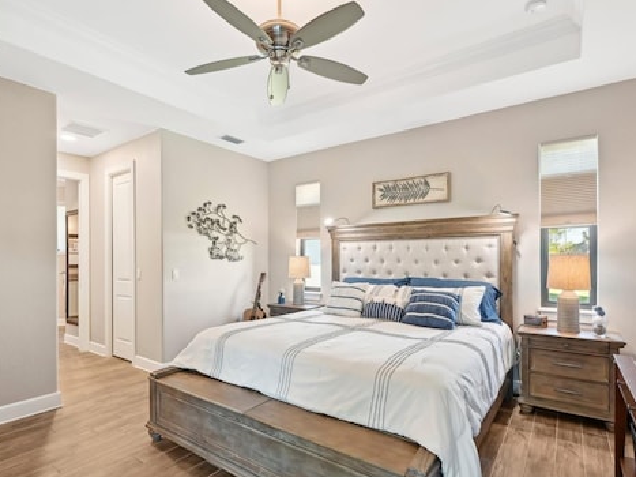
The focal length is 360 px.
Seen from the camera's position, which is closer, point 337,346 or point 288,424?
point 288,424

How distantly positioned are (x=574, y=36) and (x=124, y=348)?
18.2 ft

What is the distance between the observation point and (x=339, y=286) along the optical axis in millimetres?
3784

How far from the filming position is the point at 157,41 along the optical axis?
2.93m

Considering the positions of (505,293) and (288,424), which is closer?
(288,424)

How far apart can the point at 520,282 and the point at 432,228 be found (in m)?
1.02

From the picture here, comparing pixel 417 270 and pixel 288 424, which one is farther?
pixel 417 270

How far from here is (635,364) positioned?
6.81 ft

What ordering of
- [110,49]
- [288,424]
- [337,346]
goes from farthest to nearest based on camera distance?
[110,49] → [337,346] → [288,424]

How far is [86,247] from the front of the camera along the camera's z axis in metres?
5.11

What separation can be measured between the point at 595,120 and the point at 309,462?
3583 millimetres

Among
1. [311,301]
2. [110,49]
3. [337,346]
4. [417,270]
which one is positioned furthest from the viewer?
[311,301]

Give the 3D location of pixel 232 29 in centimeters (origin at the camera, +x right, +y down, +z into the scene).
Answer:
(-64, -156, 278)

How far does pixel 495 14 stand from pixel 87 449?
4195 mm

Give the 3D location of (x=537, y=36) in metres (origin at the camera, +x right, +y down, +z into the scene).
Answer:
(1.65, -1.51, 2.79)

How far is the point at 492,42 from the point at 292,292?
12.2ft

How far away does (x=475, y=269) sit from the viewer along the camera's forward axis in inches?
145

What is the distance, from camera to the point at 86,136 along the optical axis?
440cm

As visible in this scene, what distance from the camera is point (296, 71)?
3.39m

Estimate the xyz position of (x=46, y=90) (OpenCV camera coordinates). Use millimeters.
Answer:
(-2377, -1286, 3218)

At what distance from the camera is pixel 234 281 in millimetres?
5024

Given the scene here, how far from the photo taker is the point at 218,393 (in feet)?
7.59

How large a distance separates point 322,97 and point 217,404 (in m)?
3.11
